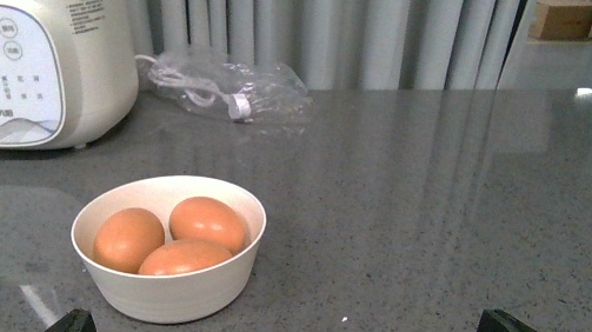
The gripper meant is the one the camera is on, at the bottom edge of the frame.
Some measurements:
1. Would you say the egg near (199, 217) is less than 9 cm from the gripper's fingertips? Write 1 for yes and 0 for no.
0
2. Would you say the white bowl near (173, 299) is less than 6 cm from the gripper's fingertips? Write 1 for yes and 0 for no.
0
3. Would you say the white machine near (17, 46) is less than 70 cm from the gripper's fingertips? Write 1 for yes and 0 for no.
1
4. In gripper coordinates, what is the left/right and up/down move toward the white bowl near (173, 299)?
left by 4.3 cm; down by 9.2 cm
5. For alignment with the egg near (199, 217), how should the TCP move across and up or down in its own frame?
left by 3.4 cm; down by 7.9 cm
